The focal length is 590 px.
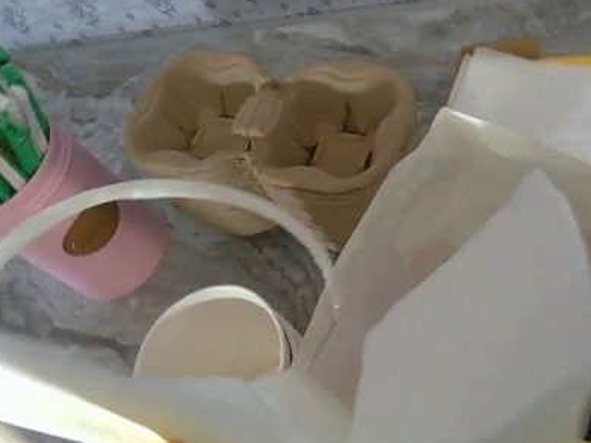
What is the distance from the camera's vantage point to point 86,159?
0.494 metres

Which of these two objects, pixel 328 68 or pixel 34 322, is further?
pixel 34 322

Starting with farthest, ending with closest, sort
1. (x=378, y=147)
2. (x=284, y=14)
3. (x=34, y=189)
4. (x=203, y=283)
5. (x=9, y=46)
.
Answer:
1. (x=9, y=46)
2. (x=284, y=14)
3. (x=203, y=283)
4. (x=34, y=189)
5. (x=378, y=147)

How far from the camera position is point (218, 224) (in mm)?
492

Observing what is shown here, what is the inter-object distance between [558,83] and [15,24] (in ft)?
2.336

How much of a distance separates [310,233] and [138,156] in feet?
0.451

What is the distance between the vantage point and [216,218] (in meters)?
0.480

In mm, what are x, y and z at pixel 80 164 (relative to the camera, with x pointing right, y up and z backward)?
(-168, 45, -484)

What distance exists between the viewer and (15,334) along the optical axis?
592 mm

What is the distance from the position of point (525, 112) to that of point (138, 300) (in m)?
0.375

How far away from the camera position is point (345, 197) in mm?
374

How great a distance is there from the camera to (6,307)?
615 mm

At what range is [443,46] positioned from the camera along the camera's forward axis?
1.885 feet

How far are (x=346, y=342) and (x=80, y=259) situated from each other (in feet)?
1.253

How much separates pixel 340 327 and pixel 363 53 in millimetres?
481

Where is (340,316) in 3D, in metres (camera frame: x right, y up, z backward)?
(0.014, -0.029, -0.177)

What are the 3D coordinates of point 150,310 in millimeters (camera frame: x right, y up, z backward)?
(-130, -81, -545)

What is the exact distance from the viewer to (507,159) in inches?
7.47

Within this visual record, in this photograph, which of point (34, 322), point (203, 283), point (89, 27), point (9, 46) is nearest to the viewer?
point (203, 283)

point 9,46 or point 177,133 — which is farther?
point 9,46

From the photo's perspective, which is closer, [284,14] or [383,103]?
[383,103]

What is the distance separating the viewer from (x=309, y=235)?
43.3 cm

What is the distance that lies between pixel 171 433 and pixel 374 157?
0.290 meters
